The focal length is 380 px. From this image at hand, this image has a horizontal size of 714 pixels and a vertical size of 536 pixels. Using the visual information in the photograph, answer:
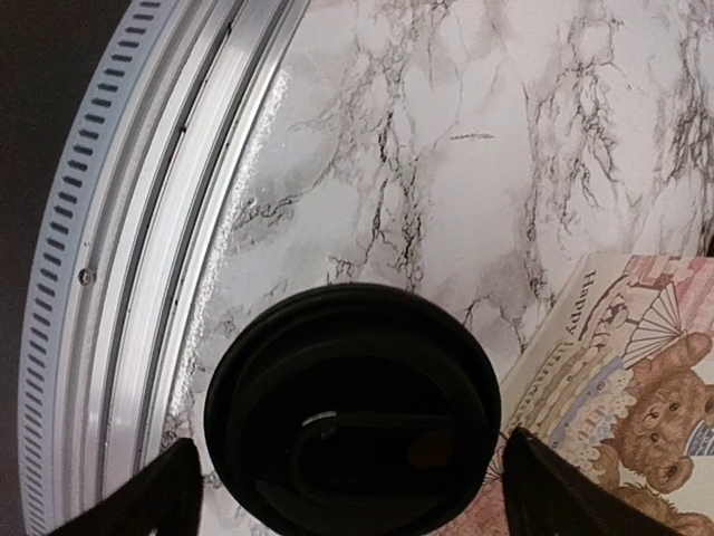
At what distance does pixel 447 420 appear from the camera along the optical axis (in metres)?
0.091

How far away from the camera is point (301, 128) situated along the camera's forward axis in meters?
0.207

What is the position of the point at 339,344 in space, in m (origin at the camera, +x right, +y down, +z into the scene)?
(-0.002, 0.018, 0.086)

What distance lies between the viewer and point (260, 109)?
0.673 feet

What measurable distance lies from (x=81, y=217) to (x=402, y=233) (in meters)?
0.199

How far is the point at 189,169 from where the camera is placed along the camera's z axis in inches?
8.10

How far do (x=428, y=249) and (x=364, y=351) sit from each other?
0.137m

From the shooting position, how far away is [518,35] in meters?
0.212

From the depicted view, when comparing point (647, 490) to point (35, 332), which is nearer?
point (647, 490)

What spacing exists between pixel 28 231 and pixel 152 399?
0.473 feet

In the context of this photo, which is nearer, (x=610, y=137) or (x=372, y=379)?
(x=372, y=379)

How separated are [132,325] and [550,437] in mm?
237

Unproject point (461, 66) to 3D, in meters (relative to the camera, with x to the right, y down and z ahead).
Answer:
(0.070, -0.123, 0.210)

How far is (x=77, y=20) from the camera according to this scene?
19.3cm

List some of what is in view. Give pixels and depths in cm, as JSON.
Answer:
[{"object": "table", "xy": [446, 134], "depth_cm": 21.2}]

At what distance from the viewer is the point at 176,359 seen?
0.686ft

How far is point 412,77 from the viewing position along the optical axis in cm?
20.9
